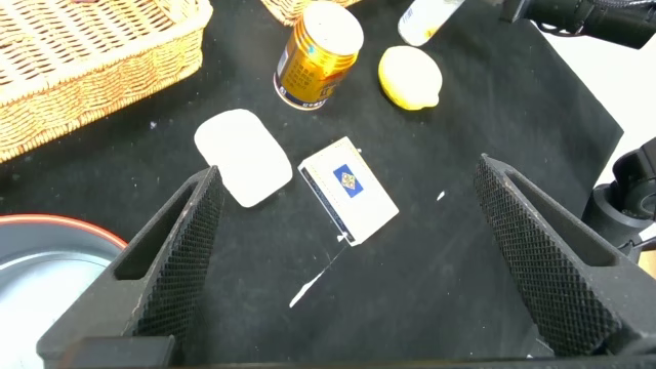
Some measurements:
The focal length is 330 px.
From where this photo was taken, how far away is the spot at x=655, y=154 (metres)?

Its depth is about 0.458 m.

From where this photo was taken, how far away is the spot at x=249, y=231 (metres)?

Its depth is about 0.288 m.

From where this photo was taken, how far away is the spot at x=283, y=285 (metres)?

Its depth is about 0.283 m.

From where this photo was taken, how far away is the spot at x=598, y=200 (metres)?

Its depth is about 0.511 m.

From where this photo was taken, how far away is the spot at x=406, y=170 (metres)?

Its depth is about 0.387 m.

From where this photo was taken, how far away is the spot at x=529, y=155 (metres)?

Its depth is about 0.496 m.

